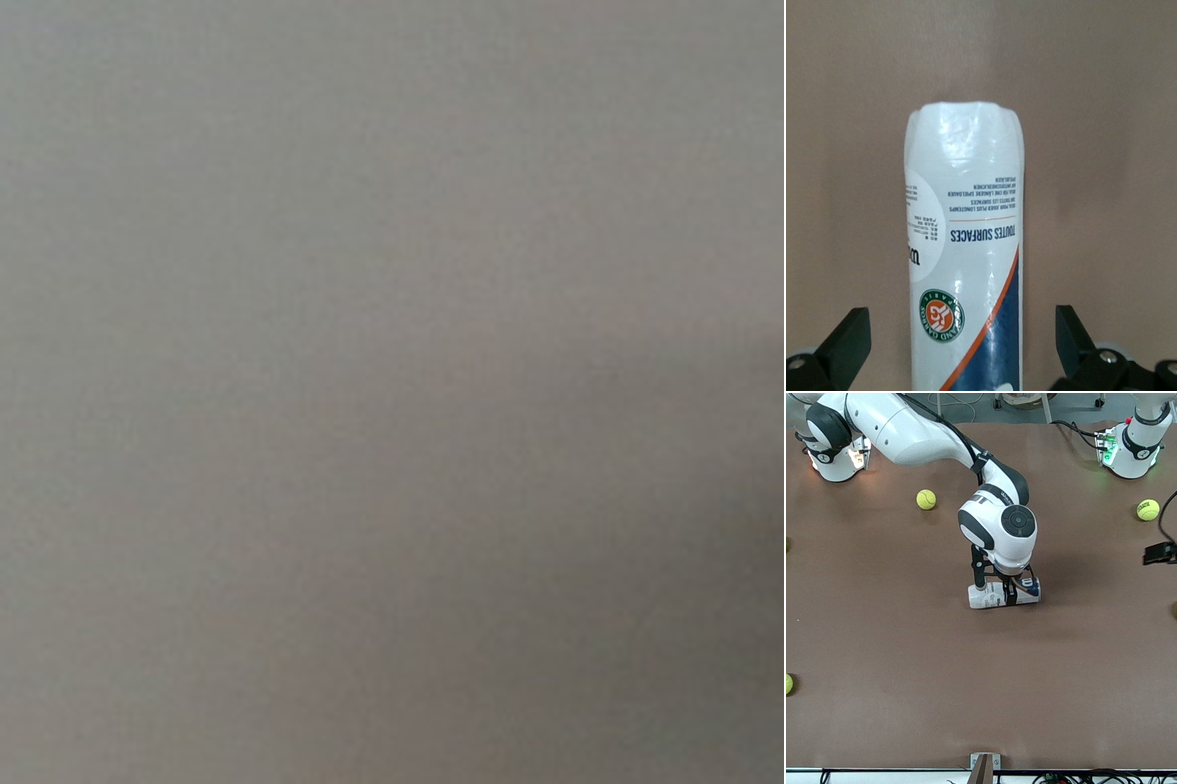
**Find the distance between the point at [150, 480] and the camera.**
50 cm.

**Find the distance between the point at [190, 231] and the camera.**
48 cm.

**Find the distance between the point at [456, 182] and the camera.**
47 cm.

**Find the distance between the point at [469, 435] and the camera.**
49 cm.

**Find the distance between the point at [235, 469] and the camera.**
50 cm.

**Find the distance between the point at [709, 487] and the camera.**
50 cm.

